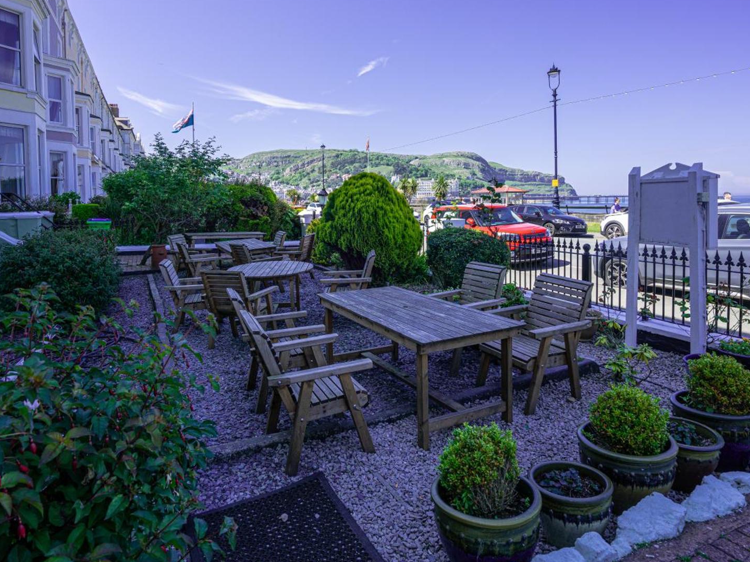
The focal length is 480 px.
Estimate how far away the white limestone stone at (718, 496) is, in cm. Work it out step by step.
Edge pixels: (682, 502), (746, 502)
Actual size ~ 35.3 cm
Size in pixels = 746 - 682 = 64 px
Distance = focal length * actual size / size in pixels = 480 * 35.3 / 64 = 264.8 cm
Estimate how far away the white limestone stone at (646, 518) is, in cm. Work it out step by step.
Edge pixels: (616, 524), (685, 510)
Actual size ~ 36.0 cm
Size in pixels = sqrt((685 - 616)**2 + (524 - 510)**2) = 70 px
Distance = focal length * actual size / size in pixels = 480 * 36.0 / 70 = 246.9 cm
